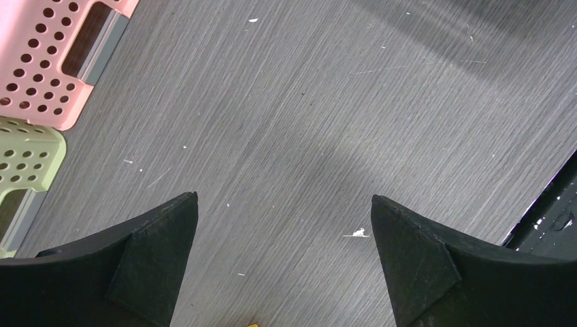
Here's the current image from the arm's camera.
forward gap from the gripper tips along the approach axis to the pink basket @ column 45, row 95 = 15.4 cm
